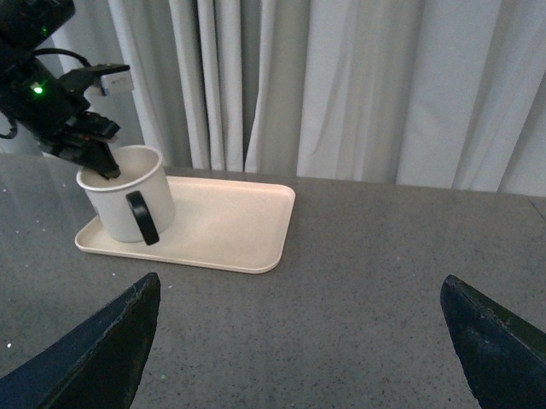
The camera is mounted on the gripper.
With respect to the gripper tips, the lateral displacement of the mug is 18 centimetres left.
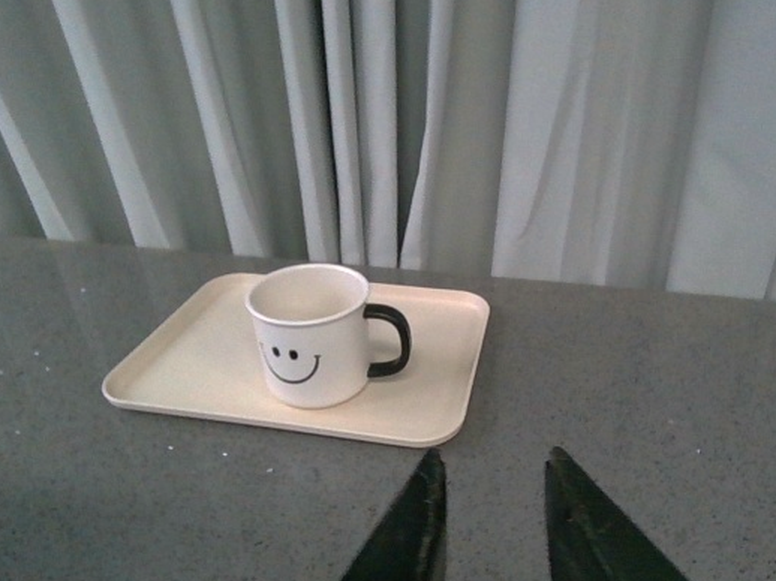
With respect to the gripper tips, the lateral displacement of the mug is 11 centimetres left.
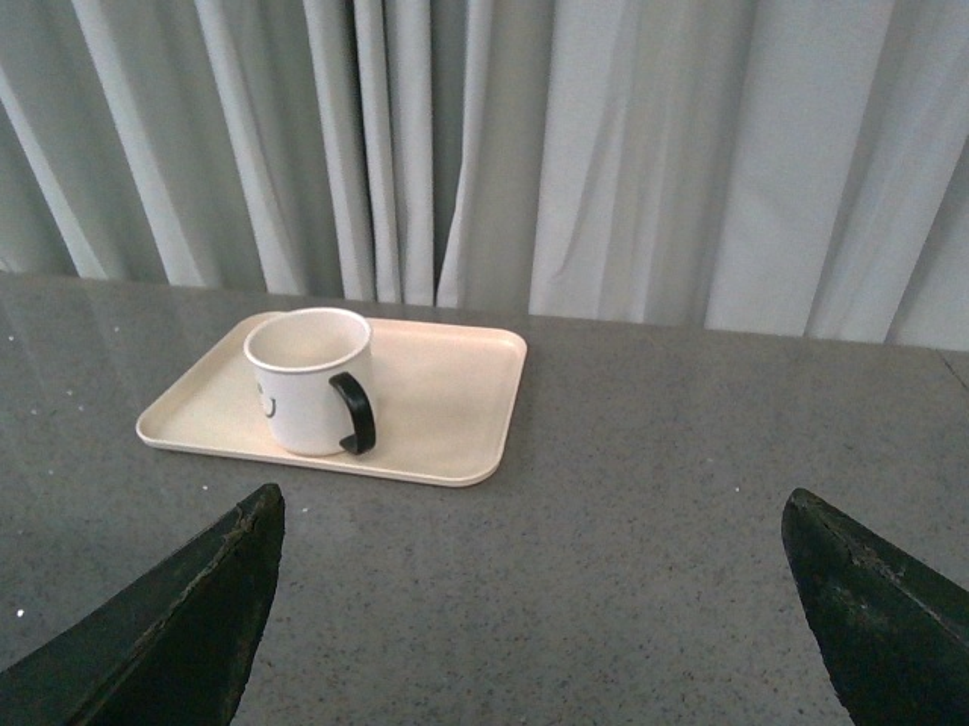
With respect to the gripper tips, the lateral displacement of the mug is 13 centimetres left.
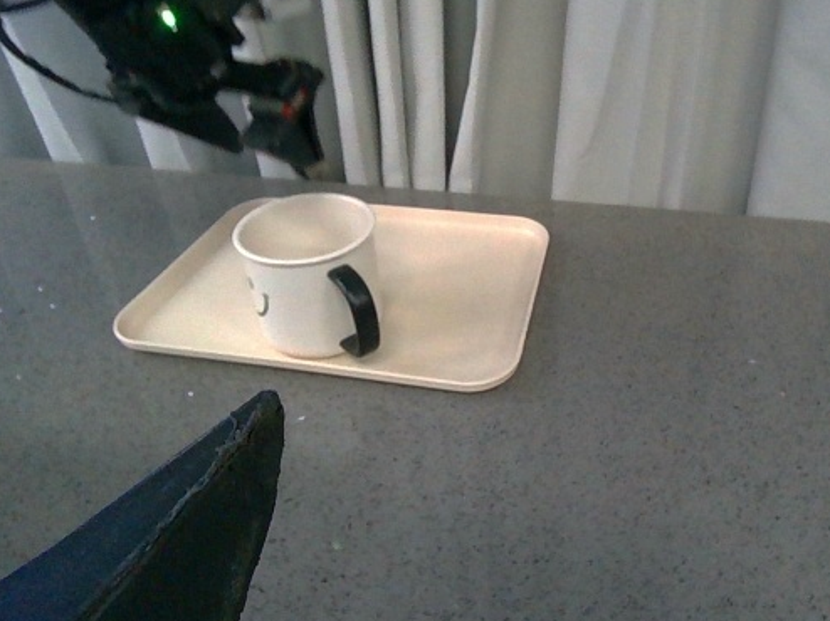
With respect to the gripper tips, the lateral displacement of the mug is 15 centimetres left.
